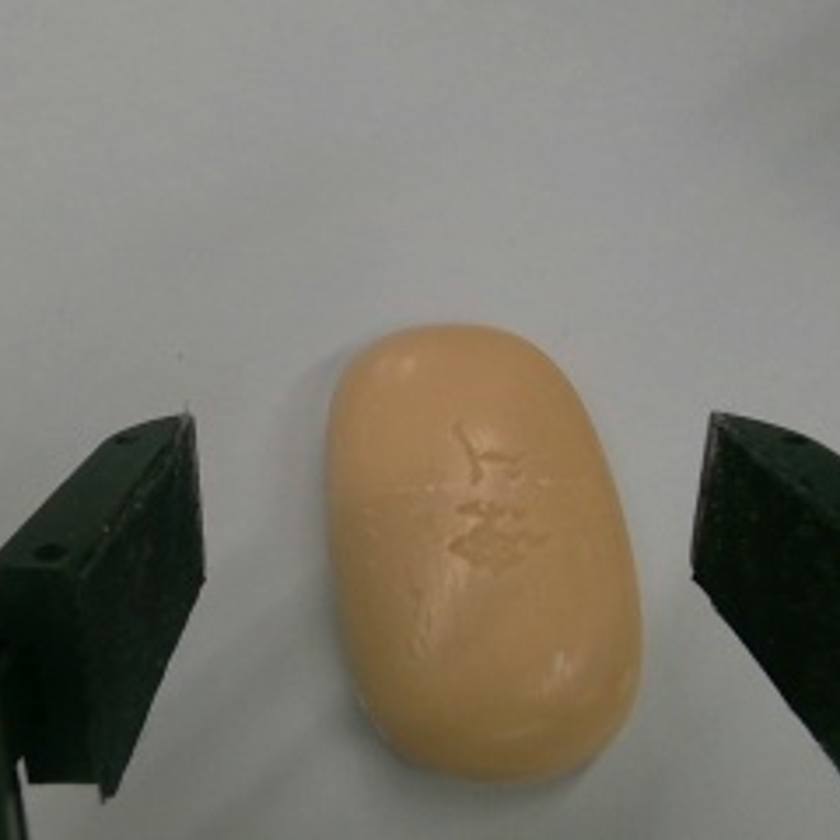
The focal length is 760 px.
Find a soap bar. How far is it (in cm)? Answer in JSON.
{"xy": [488, 600], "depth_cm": 12.9}
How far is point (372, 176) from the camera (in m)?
0.211
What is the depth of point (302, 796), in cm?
13.4
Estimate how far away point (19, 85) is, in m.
0.217
